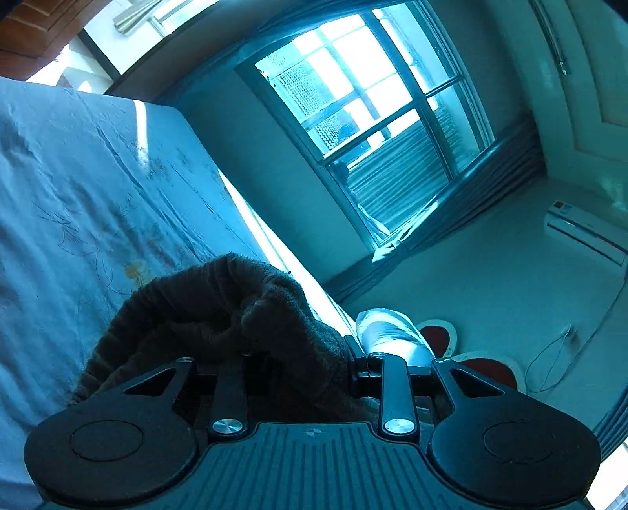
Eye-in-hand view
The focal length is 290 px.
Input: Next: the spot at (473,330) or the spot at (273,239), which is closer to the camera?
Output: The spot at (273,239).
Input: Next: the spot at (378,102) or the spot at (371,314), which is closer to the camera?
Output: The spot at (371,314).
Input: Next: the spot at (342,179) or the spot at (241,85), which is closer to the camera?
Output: The spot at (241,85).
